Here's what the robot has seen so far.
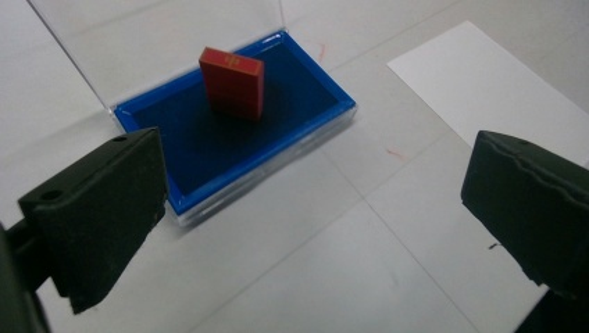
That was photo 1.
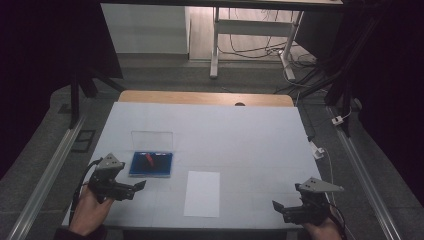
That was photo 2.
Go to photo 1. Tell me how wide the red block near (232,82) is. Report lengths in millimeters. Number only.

34

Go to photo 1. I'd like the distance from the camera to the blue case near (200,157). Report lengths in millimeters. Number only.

177

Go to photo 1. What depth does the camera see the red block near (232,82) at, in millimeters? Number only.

166

